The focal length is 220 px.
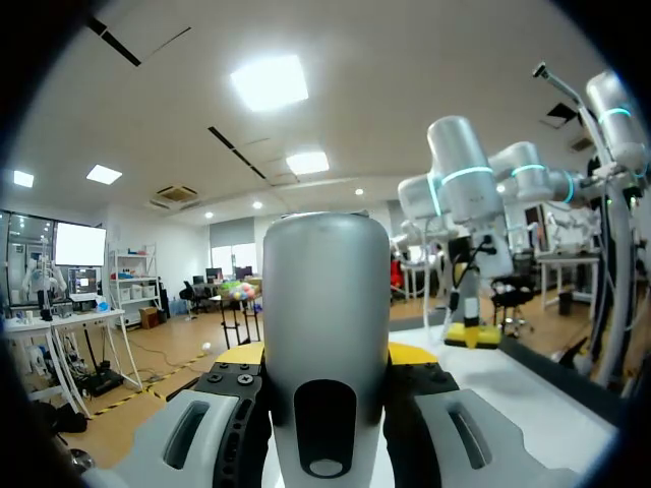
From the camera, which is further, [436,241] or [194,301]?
[194,301]

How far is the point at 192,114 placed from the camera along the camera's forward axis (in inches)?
60.79

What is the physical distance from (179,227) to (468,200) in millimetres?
5929

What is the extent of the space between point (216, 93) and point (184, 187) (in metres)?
2.44

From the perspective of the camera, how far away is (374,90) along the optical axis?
1.70 metres

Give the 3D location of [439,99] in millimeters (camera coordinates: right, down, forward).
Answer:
(1204, -1683, 1708)

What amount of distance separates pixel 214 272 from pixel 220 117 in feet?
14.04

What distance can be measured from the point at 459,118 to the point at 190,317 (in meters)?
5.33

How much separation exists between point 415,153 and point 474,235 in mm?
3371

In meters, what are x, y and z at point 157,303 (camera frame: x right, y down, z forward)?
(-3.853, 1.157, 3.540)

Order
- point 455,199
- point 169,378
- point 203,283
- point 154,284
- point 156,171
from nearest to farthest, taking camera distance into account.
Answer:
point 455,199 < point 169,378 < point 156,171 < point 154,284 < point 203,283

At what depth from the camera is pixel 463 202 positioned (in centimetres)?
28.7

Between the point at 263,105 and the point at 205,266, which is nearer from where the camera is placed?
the point at 263,105

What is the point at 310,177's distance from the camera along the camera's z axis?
12.491 ft

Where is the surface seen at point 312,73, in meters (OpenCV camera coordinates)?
(-0.157, -1.566, 1.415)

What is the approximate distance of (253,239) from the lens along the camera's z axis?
5167mm

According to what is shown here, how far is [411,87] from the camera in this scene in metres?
1.60

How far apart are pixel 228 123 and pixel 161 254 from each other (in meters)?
3.83

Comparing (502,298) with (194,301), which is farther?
(194,301)

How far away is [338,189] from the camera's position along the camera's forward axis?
438.7 cm

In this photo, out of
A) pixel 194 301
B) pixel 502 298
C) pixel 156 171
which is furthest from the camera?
pixel 194 301

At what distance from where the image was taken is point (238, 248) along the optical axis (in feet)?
16.94

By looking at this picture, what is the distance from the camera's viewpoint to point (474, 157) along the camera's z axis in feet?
0.88
